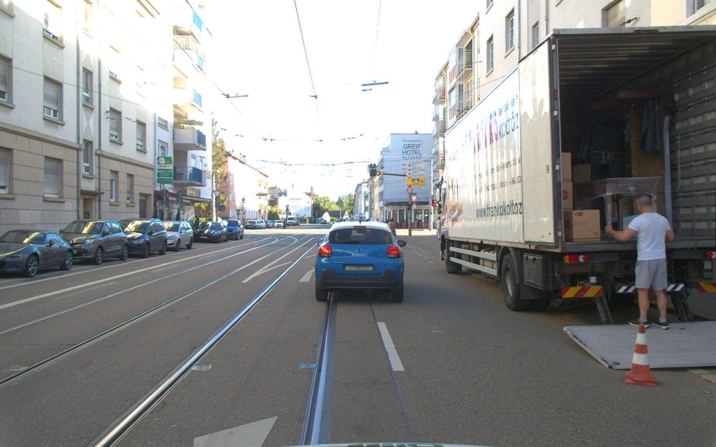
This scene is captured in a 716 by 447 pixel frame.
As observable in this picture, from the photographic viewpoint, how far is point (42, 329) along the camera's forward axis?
869 centimetres

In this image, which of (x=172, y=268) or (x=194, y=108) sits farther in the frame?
(x=194, y=108)

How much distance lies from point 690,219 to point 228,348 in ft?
23.9

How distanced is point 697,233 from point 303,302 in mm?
6735

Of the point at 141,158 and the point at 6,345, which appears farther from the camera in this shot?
the point at 141,158

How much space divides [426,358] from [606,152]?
6282 millimetres

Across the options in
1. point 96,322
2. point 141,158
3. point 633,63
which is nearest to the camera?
point 96,322

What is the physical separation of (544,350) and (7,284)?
1399 cm

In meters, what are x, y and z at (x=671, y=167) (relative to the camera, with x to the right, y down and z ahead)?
(4.89, -0.79, 9.58)

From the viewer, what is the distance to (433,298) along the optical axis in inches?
486

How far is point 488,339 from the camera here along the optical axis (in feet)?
26.9

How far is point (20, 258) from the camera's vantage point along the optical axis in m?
16.5

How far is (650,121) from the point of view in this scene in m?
9.72

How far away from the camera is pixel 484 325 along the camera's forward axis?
9131 mm

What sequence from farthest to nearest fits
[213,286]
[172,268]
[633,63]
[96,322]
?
1. [172,268]
2. [213,286]
3. [633,63]
4. [96,322]

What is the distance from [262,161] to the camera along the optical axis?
4614 centimetres

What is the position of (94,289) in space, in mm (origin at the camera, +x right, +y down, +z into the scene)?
(-6060, 1501, 13539)

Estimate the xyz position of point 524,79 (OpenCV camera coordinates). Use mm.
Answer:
(2460, -2040, 9206)

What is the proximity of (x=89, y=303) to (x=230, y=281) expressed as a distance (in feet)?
14.2

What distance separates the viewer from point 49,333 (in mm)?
8359

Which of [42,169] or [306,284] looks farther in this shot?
[42,169]

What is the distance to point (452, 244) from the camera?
17.7 m

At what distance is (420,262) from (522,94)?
13947mm
